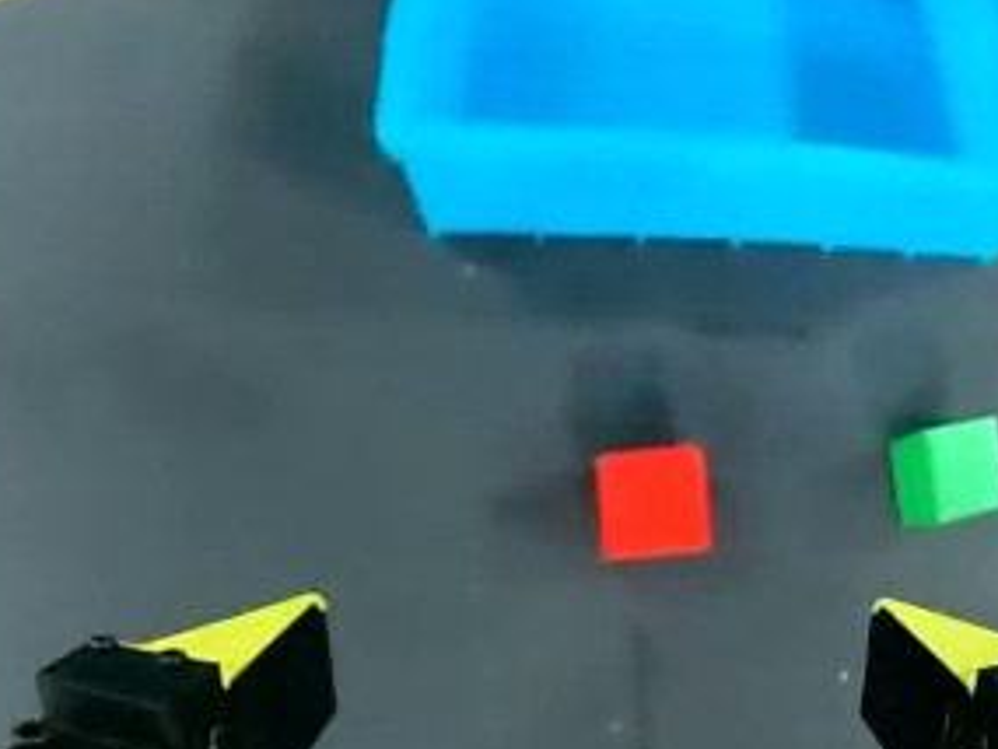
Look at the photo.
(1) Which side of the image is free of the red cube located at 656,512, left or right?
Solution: left
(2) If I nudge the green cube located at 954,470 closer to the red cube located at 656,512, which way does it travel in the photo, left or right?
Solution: left
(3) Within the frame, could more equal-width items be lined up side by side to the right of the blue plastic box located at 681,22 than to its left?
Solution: no
